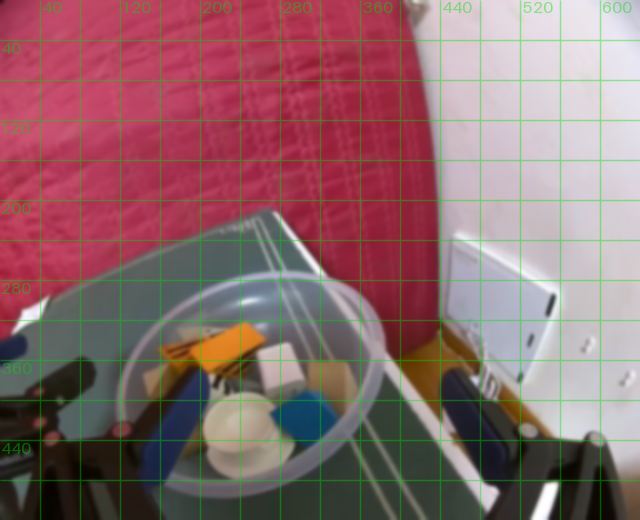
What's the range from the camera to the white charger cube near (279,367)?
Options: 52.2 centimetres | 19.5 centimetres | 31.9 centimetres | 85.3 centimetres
19.5 centimetres
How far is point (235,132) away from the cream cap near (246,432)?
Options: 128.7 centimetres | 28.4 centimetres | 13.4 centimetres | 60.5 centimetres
60.5 centimetres
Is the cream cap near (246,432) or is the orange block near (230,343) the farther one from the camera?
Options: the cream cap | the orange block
the orange block
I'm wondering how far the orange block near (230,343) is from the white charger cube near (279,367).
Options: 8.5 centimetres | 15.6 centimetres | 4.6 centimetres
4.6 centimetres
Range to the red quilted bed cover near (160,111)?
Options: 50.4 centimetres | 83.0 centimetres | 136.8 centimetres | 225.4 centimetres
50.4 centimetres
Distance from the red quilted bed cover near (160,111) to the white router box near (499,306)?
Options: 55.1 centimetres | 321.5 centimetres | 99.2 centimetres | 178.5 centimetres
99.2 centimetres
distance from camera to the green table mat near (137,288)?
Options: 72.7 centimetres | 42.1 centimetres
42.1 centimetres
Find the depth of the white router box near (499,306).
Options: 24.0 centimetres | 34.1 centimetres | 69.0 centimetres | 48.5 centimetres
69.0 centimetres
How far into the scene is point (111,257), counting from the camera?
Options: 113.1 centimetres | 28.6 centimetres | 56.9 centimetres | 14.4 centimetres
56.9 centimetres
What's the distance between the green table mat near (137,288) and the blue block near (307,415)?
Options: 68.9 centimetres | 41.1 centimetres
41.1 centimetres
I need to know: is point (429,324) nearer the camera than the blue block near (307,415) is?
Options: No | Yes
No
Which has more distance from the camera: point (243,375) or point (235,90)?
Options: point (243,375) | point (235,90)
point (235,90)
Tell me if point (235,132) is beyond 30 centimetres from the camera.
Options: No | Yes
Yes
